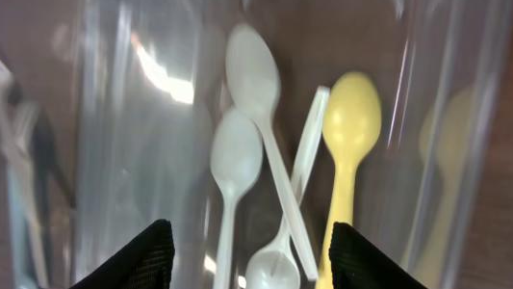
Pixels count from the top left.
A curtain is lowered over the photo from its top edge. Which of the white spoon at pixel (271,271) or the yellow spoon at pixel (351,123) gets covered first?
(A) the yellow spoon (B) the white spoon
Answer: A
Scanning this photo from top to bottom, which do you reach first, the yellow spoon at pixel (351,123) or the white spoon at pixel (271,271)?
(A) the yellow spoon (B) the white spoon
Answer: A
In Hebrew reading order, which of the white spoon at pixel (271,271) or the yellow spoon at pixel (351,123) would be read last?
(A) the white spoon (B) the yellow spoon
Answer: A
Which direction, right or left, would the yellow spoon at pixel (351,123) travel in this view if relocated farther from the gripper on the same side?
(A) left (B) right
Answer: B
